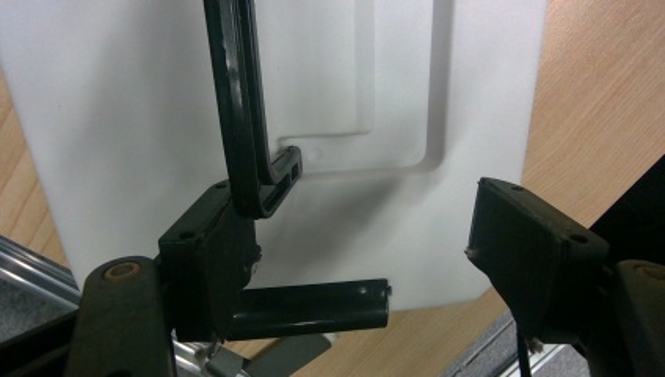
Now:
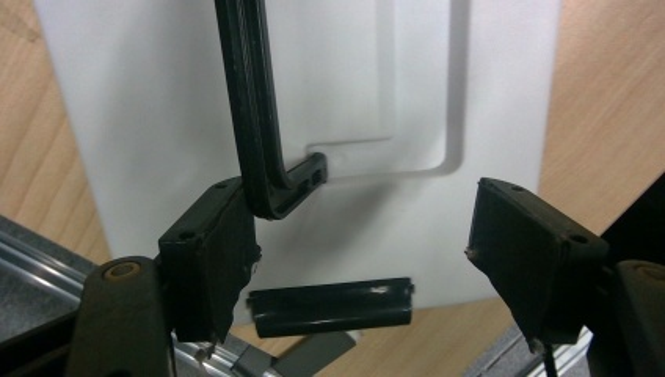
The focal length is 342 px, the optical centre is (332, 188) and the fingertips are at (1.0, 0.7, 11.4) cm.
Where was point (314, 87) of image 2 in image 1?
[288, 76]
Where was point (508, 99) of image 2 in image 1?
[492, 96]
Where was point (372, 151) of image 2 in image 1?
[348, 146]
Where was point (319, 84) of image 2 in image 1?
[292, 73]
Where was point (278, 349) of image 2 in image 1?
[250, 351]
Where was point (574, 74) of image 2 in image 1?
[559, 72]
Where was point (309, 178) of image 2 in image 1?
[289, 173]
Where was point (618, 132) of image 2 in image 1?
[601, 133]
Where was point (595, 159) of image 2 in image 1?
[578, 159]
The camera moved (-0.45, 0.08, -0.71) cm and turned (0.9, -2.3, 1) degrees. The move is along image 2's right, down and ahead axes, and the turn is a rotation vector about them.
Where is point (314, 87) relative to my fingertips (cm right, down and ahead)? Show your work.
Same point in image 1: (288, 76)
Lens distortion: small
With the camera's turn undone = (288, 76) rotated by (-0.9, 2.3, -1) degrees = (300, 83)
Disparity in x = 300 - 314 = -14 px
Pixels from centre = 300 - 332 = -32 px
Depth = (focal length * move right - pixels from centre * move ahead) / disparity = (342 * (-0.45) - (-32) * (-0.71)) / (-14) = (-153.9 - 22.72) / (-14) = -176.62 / (-14) = 12.6 cm
Right of the camera = (x - centre x) * depth / focal length = (314 - 332) * 12.6 / 342 = -0.7 cm
Down from the camera = (y - centre y) * depth / focal length = (87 - 188) * 12.6 / 342 = -3.7 cm
From the fingertips = (right, down, depth) - fingertips = (-0.7, -3.7, 12.6) - (1.0, 0.7, 11.4) = (-1.7, -4.4, 1.2) cm
Would closing now pinch that exact spot? no
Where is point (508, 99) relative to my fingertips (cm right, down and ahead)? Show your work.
Same point in image 1: (492, 96)
Lens distortion: small
With the camera's turn undone = (492, 96) rotated by (-0.9, 2.3, -1) degrees = (507, 97)
Disparity in y = 97 - 99 = -2 px, too small to triangulate
Estimated depth ≈ 12.4 cm
Right of the camera = (x - centre x) * depth / focal length = (508 - 332) * 12.4 / 342 = 6.4 cm
Down from the camera = (y - centre y) * depth / focal length = (99 - 188) * 12.4 / 342 = -3.2 cm
From the fingertips = (right, down, depth) - fingertips = (6.4, -3.2, 12.4) - (1.0, 0.7, 11.4) = (5.4, -3.9, 1.0) cm
Would closing now pinch that exact spot? no
